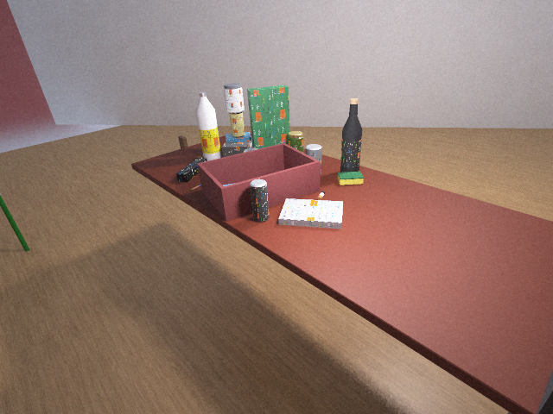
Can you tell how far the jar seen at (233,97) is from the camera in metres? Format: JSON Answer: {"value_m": 1.52}
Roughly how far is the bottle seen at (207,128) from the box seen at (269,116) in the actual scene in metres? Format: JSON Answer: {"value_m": 0.29}
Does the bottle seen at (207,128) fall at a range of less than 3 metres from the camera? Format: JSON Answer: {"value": true}
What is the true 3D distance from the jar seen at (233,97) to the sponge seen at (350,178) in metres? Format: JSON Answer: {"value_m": 0.69}
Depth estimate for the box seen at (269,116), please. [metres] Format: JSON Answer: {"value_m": 1.52}
